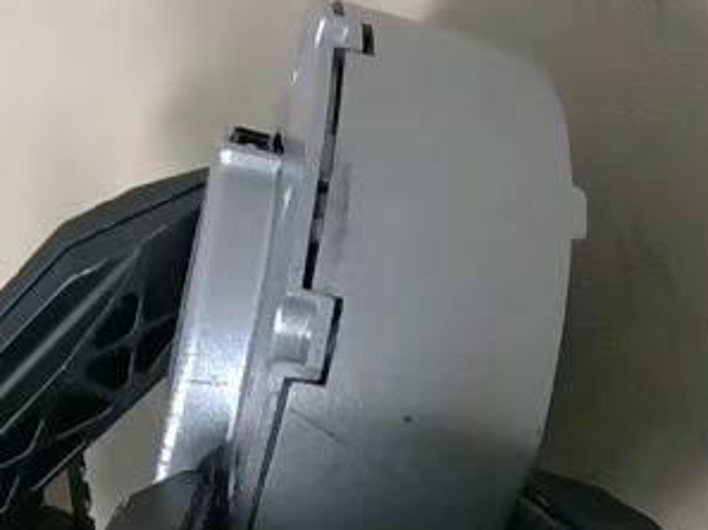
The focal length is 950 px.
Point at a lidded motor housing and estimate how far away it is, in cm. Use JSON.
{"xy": [404, 366], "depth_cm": 8.1}
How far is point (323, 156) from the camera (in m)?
0.08
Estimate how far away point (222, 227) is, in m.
0.09
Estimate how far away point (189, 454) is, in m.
0.09
